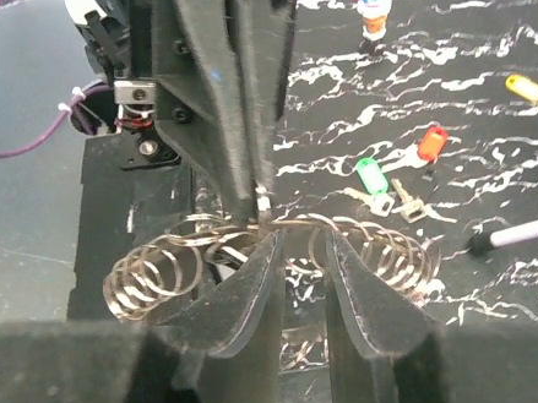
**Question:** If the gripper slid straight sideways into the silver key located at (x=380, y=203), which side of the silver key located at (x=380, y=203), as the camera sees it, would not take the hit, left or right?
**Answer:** right

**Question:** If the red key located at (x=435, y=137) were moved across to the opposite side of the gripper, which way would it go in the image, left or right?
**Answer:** left

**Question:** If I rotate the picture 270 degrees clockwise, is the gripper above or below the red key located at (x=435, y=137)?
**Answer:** below

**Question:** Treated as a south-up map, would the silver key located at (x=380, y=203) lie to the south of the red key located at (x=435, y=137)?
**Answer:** no

